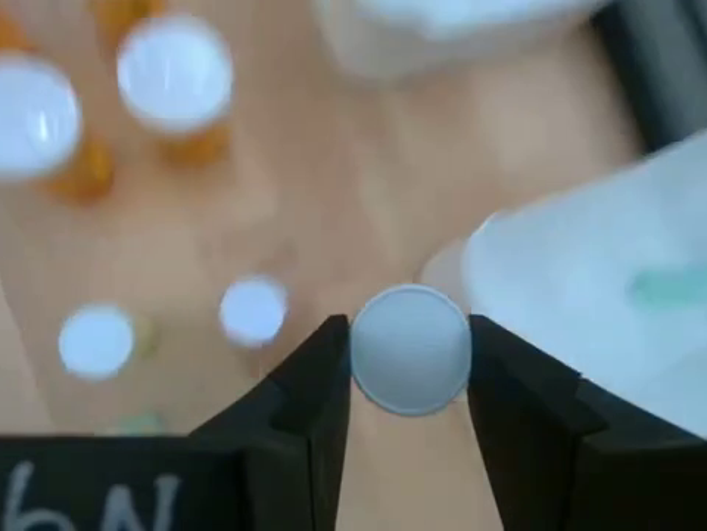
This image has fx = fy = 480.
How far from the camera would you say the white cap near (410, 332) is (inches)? 3.7 in
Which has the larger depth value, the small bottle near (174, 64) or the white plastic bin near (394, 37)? the white plastic bin
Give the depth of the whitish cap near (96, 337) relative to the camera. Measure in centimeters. 17.9 cm
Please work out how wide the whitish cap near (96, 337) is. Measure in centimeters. 2.6 cm
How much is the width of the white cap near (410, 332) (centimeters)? 2.3 cm
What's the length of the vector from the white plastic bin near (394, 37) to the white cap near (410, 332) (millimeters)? 182 mm
